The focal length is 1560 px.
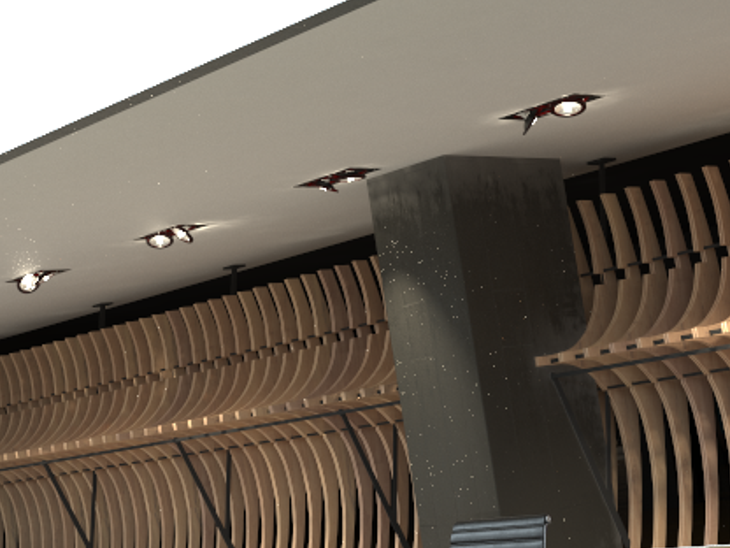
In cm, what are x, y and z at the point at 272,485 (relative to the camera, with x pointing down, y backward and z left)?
(169, -1231, 73)

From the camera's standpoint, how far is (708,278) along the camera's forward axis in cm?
947

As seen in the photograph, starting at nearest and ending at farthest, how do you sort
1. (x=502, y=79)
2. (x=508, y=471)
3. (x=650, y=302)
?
(x=502, y=79) < (x=508, y=471) < (x=650, y=302)

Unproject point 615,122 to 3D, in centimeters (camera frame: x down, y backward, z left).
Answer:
(-85, -894, -140)

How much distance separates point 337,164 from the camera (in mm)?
8860

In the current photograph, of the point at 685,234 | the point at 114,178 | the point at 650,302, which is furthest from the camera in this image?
the point at 685,234

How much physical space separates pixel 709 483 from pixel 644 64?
304cm

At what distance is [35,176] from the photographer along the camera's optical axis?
784 centimetres

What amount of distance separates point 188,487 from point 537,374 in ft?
14.6

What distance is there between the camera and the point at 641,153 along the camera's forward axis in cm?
1023

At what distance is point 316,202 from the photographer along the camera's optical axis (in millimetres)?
10126

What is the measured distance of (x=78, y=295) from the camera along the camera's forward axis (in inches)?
515

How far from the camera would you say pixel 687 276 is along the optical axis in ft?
31.7

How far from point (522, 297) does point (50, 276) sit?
12.7 ft

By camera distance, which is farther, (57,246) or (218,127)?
(57,246)

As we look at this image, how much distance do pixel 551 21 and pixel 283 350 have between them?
611cm

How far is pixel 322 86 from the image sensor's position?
6.91m

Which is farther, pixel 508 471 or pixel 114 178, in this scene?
pixel 508 471

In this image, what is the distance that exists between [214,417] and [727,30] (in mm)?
5628

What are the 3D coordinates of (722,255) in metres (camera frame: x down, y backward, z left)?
(-0.18, -16.68, -3.75)

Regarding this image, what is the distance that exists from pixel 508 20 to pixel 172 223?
166 inches

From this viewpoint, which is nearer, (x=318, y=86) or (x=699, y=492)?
(x=318, y=86)

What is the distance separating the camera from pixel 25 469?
46.2 feet
